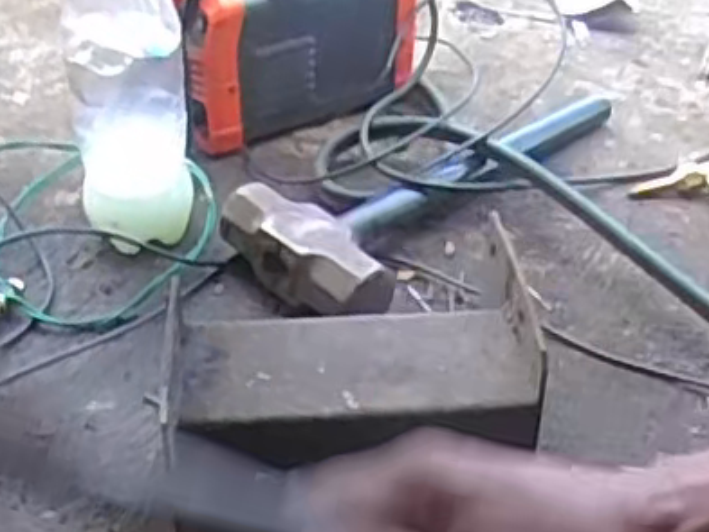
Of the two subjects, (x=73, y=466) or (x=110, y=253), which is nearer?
(x=73, y=466)

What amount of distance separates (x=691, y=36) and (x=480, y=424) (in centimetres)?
81.8

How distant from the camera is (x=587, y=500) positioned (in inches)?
13.21

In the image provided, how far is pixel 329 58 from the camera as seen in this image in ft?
3.45

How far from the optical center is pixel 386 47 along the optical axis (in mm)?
1080

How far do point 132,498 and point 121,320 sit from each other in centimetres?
17.8

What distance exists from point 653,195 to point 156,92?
0.47 meters

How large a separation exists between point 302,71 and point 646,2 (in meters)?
0.64

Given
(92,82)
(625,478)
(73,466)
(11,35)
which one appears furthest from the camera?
(11,35)

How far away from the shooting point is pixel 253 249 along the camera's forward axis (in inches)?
34.79

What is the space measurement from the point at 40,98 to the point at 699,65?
753mm

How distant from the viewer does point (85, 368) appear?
84.0 cm

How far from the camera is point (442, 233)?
0.96 meters

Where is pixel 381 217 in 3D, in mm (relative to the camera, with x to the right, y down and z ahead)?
(25, -43, 913)

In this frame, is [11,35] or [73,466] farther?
[11,35]

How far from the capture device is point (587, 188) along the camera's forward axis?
1002 mm

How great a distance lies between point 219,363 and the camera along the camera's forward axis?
2.338ft

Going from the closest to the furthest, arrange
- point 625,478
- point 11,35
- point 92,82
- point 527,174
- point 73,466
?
point 625,478
point 73,466
point 92,82
point 527,174
point 11,35

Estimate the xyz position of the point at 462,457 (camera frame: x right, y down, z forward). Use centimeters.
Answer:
(3.5, 6.0, 34.1)

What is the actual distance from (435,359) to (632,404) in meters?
0.18

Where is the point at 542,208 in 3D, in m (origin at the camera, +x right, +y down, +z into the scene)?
(0.173, -0.054, 0.970)

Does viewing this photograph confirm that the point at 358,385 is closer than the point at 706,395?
Yes

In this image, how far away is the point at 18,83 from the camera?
1.15 meters
